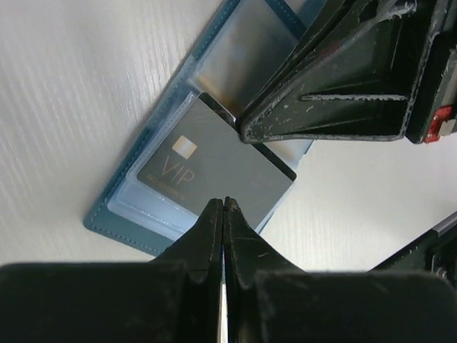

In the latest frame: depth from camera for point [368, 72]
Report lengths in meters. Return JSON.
{"result_m": 0.154}
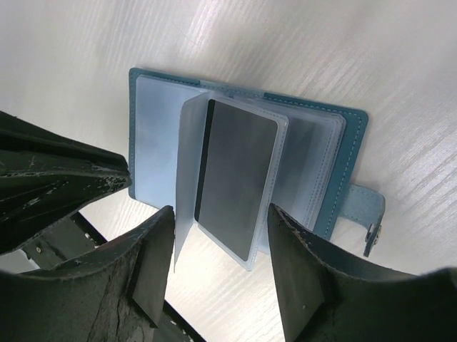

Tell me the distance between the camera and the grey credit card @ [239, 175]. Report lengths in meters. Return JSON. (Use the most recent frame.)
{"result_m": 0.159}
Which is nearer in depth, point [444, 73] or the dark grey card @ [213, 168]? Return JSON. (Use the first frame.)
{"result": "point [444, 73]"}
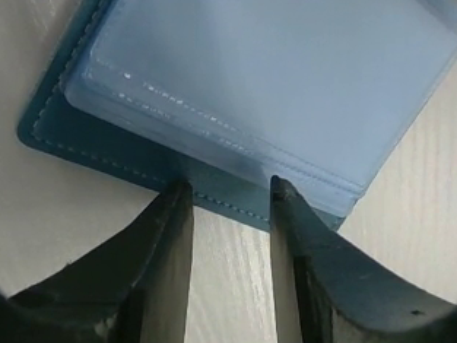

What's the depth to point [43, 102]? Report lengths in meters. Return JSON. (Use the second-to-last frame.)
{"result_m": 0.261}
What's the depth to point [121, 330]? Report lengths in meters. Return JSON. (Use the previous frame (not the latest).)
{"result_m": 0.072}
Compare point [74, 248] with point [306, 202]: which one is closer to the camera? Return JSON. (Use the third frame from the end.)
{"result": "point [74, 248]"}
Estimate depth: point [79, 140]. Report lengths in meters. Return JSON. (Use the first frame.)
{"result_m": 0.149}
